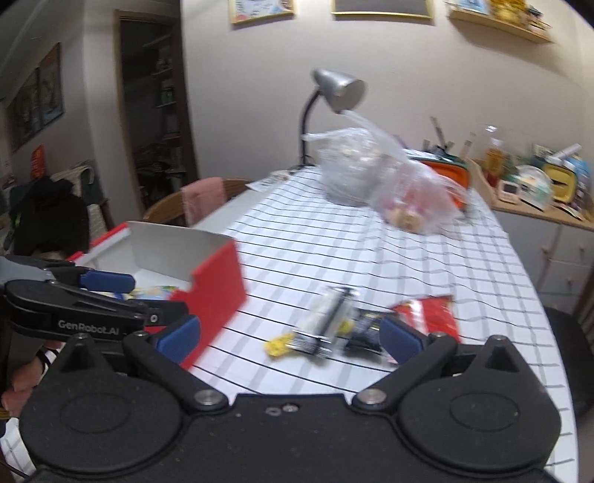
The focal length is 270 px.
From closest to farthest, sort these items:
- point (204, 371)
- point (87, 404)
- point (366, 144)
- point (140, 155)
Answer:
1. point (87, 404)
2. point (204, 371)
3. point (366, 144)
4. point (140, 155)

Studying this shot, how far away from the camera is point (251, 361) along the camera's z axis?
0.32m

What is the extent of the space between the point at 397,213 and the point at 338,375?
422 mm

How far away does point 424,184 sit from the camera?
0.53 meters

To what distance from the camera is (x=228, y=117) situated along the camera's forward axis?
1.14m

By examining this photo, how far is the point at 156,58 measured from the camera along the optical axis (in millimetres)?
2478

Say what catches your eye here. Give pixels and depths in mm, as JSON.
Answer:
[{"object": "yellow packet", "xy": [278, 343], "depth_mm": 333}]

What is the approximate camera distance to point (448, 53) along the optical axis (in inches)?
27.54

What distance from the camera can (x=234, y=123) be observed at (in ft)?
3.77

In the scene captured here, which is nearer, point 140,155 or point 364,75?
point 364,75

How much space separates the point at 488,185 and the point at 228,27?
3.989ft

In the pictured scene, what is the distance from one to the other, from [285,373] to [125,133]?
2253mm

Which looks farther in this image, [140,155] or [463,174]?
[140,155]

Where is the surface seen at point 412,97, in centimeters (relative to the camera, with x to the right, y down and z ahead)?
(45.3, -58.1, 84.7)

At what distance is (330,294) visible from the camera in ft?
1.25

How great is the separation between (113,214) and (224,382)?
2045 millimetres

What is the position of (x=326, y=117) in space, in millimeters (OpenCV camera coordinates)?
(139, -538, 1009)

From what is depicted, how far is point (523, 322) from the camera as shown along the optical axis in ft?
1.01
